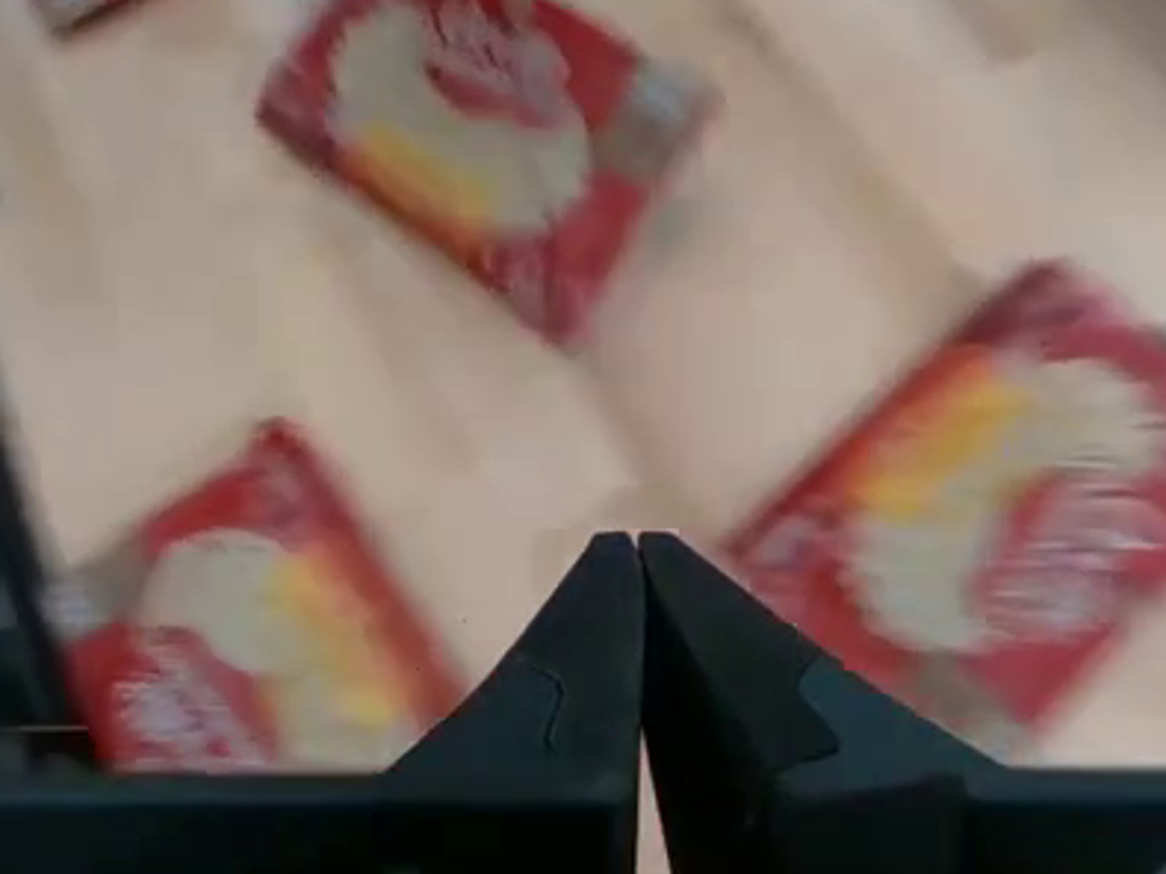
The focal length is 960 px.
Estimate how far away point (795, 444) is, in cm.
32.7
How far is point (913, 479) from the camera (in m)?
0.302
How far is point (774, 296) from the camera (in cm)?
34.8
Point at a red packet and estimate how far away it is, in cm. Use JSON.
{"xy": [491, 116], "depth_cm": 34.2}
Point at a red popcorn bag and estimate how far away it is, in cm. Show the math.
Position in the image: (249, 648)
Endpoints: (98, 745), (377, 561)
Size in pixels = √((377 - 98)² + (745 - 561)²) = 334 px
True size ≈ 10.2 cm
Depth = focal length · true size / size in pixels = 960 · 10.2 / 334 = 29.3 cm
